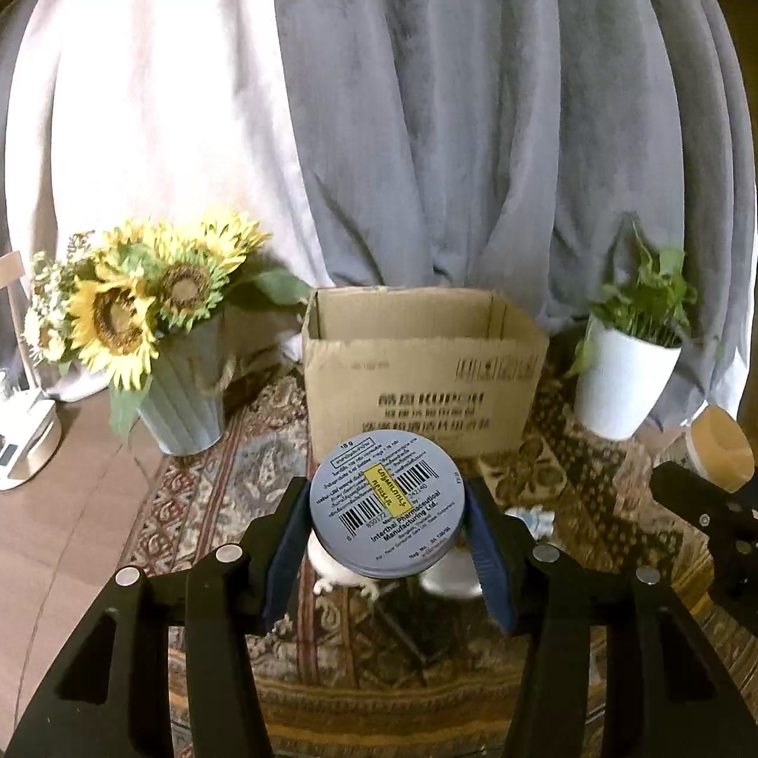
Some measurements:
Judging by the image, which way, down or up, should the round grey tin at pixel x=386, y=503 go to reach the open cardboard box at pixel x=420, y=371? up
Relative to the photo, should the green plant be pushed down or up so it arrives at the round grey tin at pixel x=386, y=503? down
Locate the round grey tin at pixel x=386, y=503 first; is the green plant on its left or right side in the image? right
